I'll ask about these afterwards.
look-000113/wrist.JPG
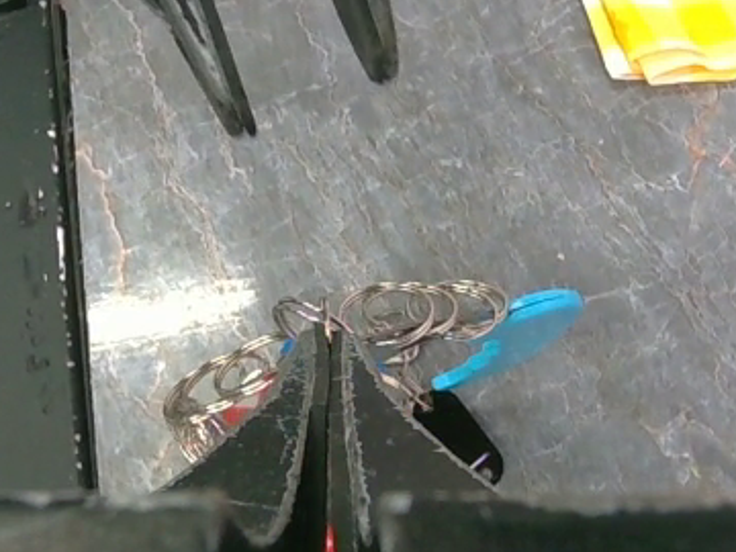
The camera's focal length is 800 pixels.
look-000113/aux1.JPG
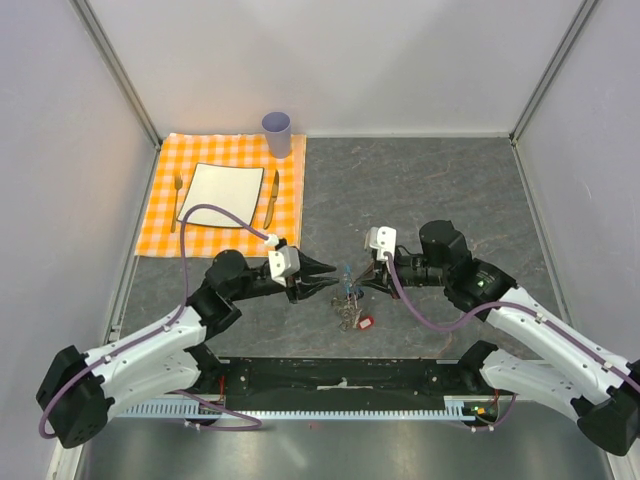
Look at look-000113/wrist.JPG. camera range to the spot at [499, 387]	0.35m
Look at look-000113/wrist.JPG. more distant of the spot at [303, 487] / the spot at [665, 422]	The spot at [665, 422]
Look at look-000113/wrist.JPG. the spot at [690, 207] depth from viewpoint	0.38m
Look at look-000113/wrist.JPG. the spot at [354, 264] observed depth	0.37m
